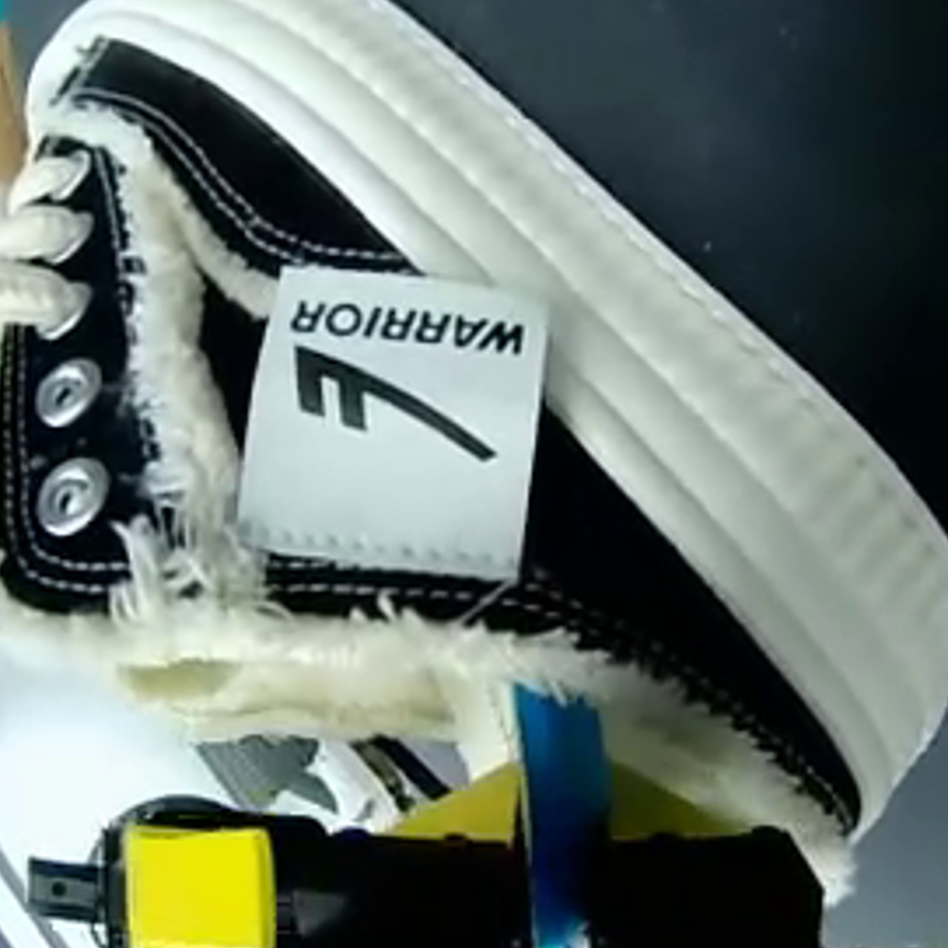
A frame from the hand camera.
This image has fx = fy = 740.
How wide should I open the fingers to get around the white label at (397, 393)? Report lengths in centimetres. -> 3 cm
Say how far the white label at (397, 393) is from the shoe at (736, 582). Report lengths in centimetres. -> 5 cm
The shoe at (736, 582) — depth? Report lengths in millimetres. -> 91 mm
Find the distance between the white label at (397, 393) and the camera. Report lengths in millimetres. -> 87 mm
